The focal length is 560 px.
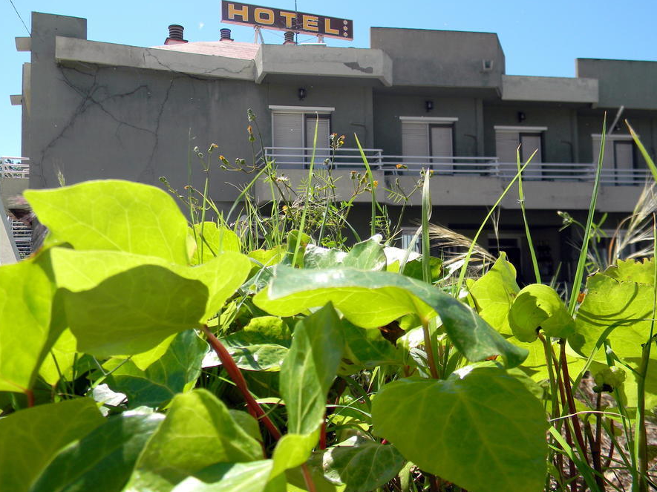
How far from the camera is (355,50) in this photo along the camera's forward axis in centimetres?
916

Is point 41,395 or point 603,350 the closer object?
point 41,395

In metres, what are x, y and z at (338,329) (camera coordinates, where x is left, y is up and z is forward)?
(0.00, -0.03, 0.21)

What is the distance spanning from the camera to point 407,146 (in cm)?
1013

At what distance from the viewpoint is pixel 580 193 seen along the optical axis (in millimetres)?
9857

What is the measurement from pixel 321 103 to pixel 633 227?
8931mm

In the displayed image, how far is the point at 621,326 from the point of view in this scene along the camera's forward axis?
0.37 metres

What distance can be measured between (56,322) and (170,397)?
10 cm

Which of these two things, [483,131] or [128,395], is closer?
[128,395]

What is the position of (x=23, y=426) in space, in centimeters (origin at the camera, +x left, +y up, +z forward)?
(12, -7, 22)

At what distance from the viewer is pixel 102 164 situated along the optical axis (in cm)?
865

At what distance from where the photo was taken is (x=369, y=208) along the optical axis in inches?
349

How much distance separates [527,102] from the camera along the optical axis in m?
10.4

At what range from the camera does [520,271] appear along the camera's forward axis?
28.4 feet

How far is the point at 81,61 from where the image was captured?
854 cm

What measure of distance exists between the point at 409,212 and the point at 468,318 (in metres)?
8.11

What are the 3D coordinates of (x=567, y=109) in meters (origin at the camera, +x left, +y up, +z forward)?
(-4.67, 2.67, 10.76)

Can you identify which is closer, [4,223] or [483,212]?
[4,223]

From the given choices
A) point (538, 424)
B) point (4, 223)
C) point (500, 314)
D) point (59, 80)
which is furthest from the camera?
point (59, 80)

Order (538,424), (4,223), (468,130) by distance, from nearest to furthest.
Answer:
(538,424) → (4,223) → (468,130)

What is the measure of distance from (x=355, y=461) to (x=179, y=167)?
9.12m

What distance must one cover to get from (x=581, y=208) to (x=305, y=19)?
9086mm

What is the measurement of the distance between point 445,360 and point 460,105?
10.5m
